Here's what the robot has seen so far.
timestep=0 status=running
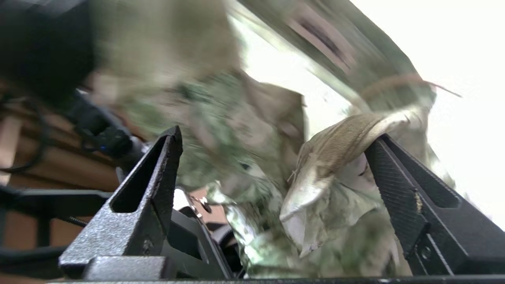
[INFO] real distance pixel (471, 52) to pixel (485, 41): 2.7 cm.
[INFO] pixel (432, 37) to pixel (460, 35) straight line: 4.2 cm.
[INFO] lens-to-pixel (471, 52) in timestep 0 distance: 43.1 cm.
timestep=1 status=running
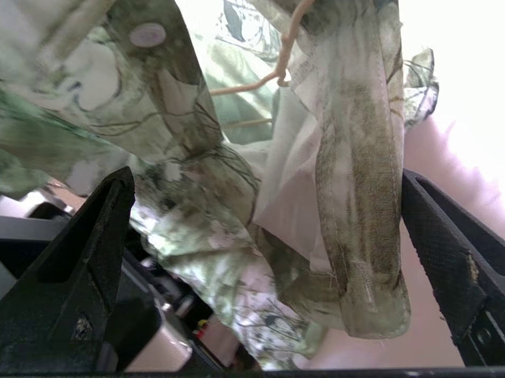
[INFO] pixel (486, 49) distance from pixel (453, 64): 3.0 cm.
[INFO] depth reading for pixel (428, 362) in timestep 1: 35.9 cm.
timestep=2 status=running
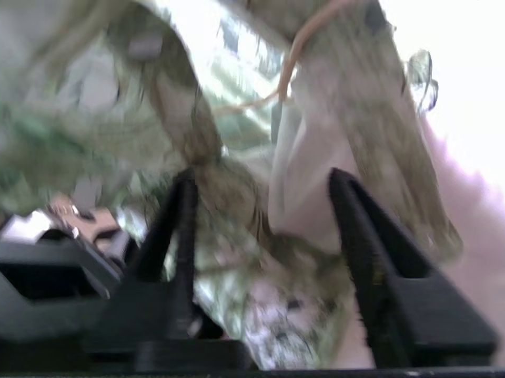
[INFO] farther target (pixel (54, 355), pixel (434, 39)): Pixel (434, 39).
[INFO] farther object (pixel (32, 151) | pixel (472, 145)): Pixel (472, 145).
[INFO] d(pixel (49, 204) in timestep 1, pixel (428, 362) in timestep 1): 52.1 cm.
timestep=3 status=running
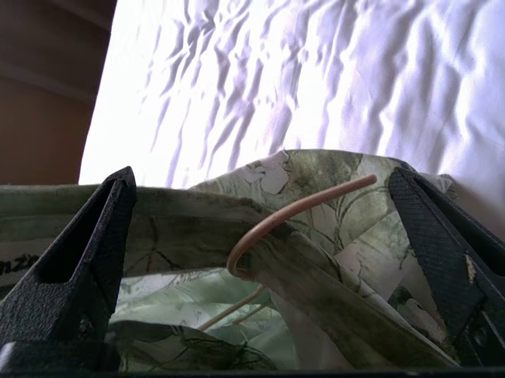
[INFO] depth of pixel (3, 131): 138.2 cm.
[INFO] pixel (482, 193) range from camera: 31.4 cm.
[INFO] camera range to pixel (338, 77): 41.2 cm.
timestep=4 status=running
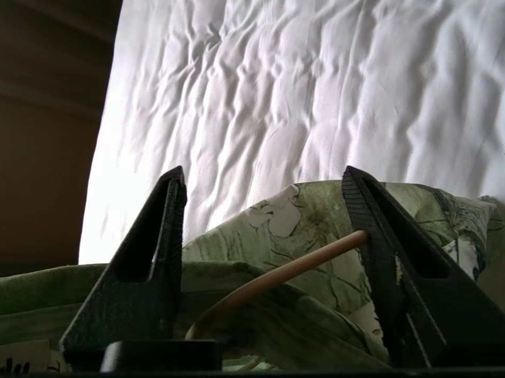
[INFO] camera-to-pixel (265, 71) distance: 46.1 cm.
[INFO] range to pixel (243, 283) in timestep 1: 39.9 cm.
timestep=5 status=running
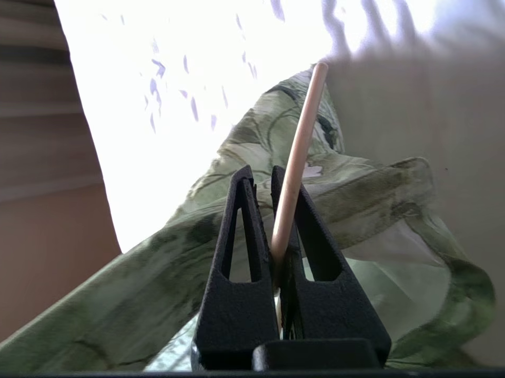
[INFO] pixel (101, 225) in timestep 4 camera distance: 68.9 cm.
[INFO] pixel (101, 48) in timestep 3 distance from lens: 152.2 cm.
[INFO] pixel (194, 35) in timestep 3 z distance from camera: 57.3 cm.
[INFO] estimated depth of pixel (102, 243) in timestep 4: 68.1 cm.
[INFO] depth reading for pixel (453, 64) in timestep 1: 35.2 cm.
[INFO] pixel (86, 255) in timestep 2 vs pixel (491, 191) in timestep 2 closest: Pixel (491, 191) in timestep 2.
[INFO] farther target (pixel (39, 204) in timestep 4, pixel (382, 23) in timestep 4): Pixel (39, 204) in timestep 4.
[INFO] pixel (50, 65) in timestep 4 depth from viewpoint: 137.2 cm.
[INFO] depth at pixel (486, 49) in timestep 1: 34.3 cm.
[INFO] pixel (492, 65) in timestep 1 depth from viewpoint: 34.1 cm.
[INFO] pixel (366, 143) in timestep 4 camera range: 36.6 cm.
